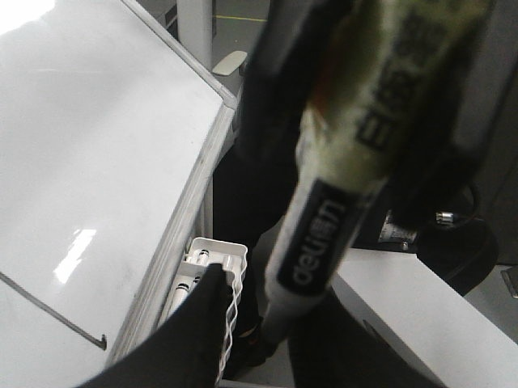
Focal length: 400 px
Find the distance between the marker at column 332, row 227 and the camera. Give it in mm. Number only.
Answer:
72
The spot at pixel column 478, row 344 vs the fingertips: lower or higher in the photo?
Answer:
Lower
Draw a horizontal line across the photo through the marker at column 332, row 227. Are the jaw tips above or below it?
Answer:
Below
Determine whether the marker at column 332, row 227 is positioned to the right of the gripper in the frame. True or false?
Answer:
True
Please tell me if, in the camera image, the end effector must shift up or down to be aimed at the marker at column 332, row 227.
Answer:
up
